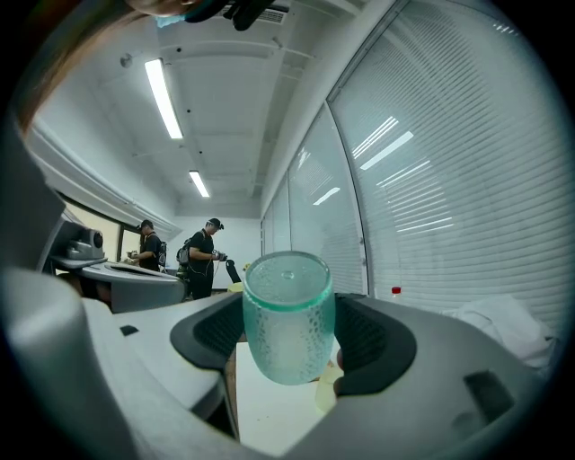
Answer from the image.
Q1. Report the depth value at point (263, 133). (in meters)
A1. 2.241 meters

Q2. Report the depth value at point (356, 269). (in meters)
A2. 0.683 meters

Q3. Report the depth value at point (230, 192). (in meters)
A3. 4.491 meters

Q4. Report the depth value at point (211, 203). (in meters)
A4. 4.389 meters

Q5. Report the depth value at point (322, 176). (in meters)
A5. 1.024 meters

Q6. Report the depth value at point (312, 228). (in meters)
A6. 1.189 meters

